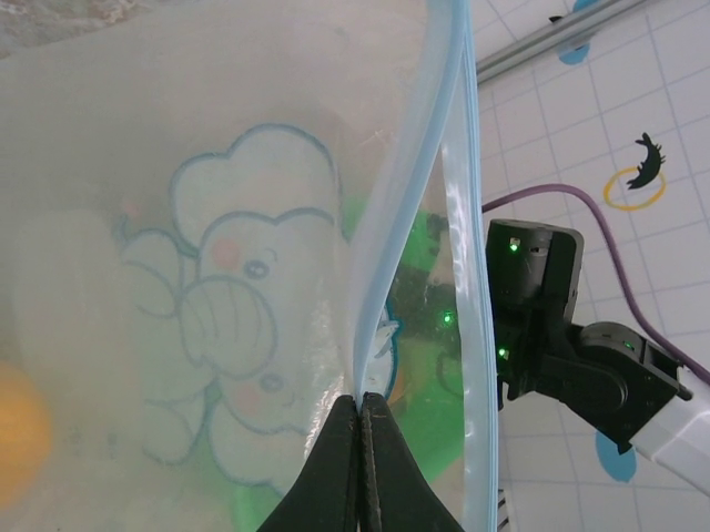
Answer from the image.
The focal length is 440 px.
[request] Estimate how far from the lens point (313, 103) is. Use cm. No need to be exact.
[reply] 23
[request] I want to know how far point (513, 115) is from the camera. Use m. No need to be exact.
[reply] 0.78
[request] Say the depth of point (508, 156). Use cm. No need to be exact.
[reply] 78
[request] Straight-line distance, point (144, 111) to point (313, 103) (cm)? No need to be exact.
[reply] 9
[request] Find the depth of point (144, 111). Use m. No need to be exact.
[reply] 0.24
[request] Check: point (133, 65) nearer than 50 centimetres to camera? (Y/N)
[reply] Y
